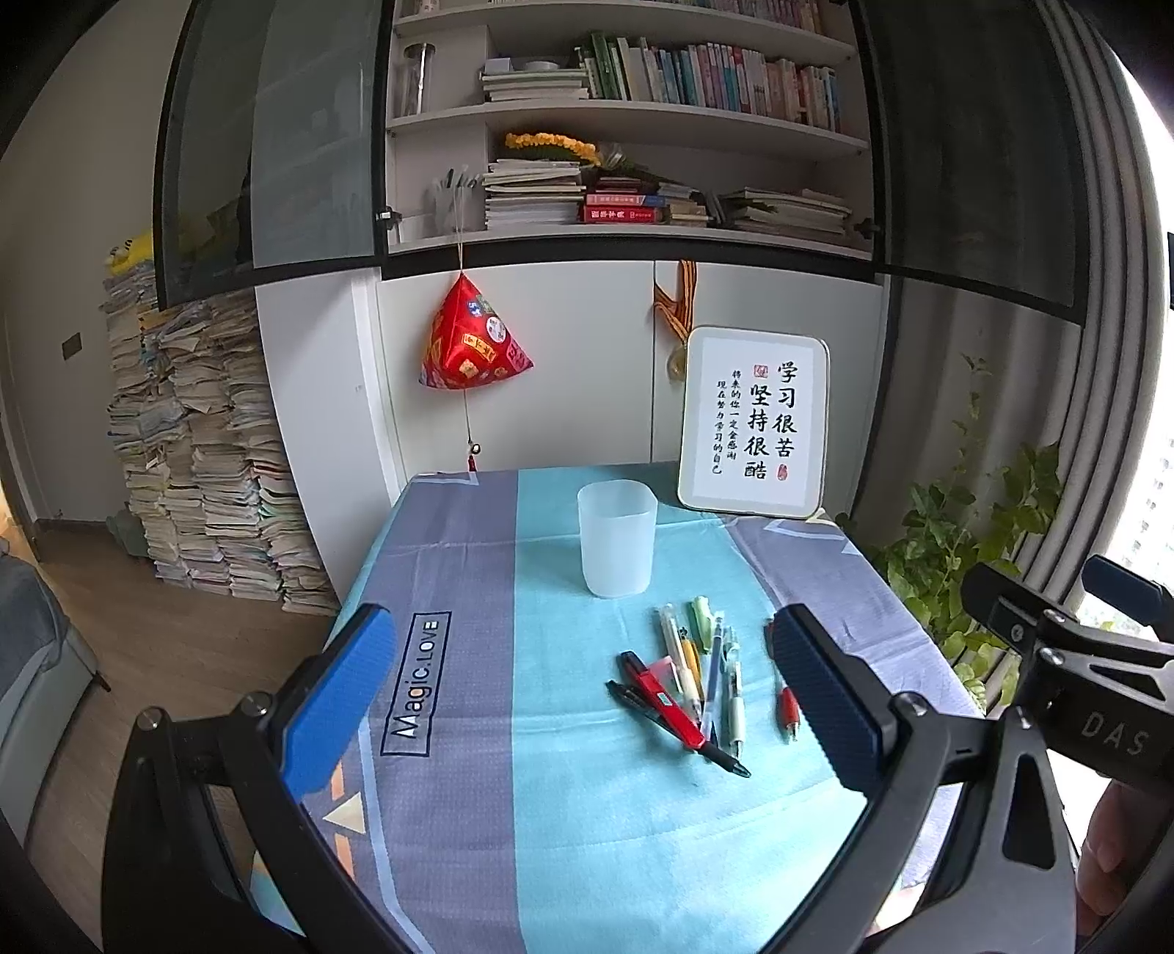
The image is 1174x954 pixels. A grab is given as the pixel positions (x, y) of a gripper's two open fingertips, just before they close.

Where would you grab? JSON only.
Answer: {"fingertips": [[682, 639], [736, 648]]}

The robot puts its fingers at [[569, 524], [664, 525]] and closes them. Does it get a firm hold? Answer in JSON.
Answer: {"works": true}

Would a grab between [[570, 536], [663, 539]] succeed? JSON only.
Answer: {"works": true}

